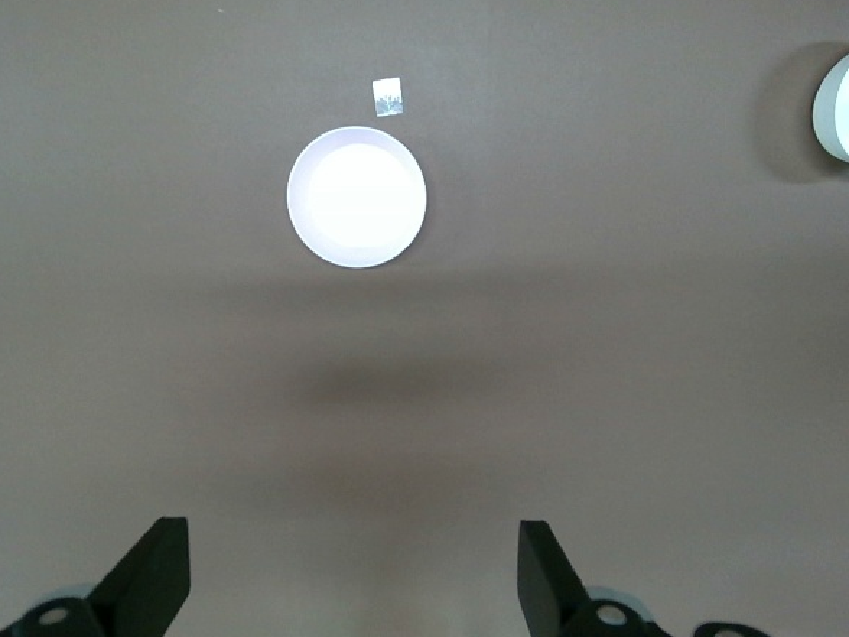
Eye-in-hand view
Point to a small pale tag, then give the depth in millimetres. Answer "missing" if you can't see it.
387,98, 495 millimeters

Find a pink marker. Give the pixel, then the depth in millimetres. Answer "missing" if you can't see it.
missing

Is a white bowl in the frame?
Yes

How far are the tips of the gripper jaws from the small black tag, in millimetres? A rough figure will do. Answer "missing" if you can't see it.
missing

